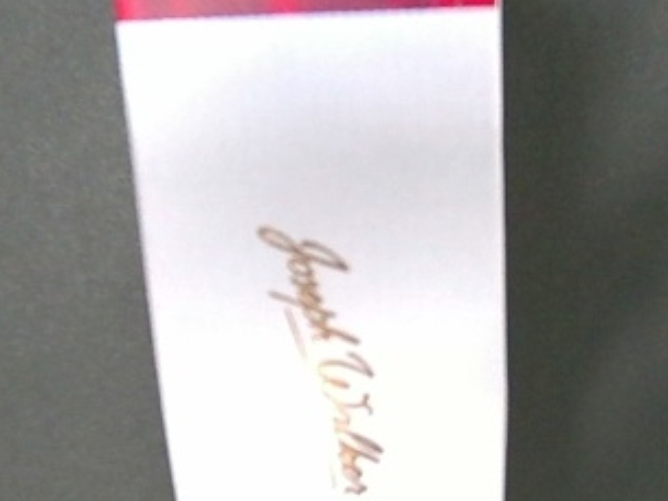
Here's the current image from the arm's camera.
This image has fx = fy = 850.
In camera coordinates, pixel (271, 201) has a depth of 9.7 cm.
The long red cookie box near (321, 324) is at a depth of 9.8 cm.
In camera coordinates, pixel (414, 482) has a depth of 10.0 cm.
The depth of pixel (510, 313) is 16.9 cm.
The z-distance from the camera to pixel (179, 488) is 10.4 cm.
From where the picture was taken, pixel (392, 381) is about 9.9 cm away.
